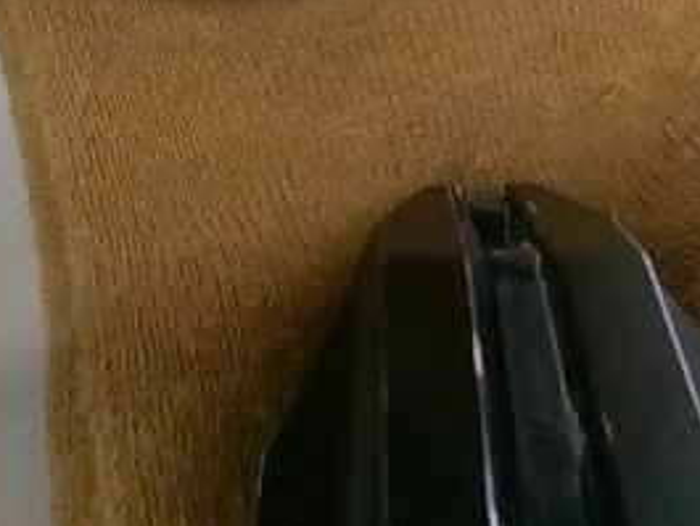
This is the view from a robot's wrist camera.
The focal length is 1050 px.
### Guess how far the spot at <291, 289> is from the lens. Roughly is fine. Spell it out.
nine centimetres

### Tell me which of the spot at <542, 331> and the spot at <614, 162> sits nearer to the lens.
the spot at <542, 331>

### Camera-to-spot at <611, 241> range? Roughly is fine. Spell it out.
eight centimetres

